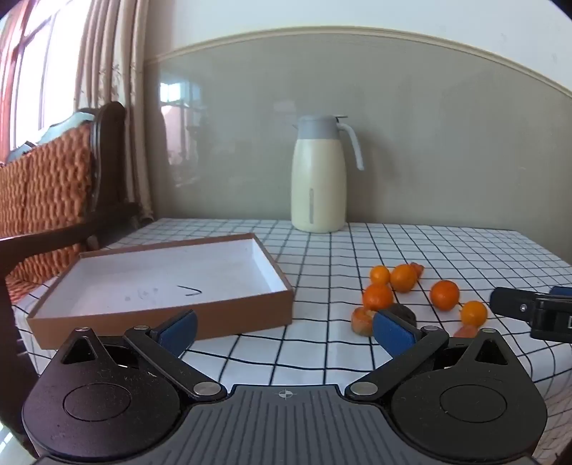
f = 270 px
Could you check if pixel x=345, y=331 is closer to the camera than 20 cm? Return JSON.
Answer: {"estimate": false}
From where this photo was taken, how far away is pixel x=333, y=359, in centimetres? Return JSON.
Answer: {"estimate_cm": 24.2}
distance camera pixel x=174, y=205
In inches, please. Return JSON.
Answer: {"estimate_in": 31.8}
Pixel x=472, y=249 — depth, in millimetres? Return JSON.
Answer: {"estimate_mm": 497}
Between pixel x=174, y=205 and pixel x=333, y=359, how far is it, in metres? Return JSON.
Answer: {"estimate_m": 0.739}
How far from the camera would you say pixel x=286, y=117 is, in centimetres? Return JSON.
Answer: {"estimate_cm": 66.8}
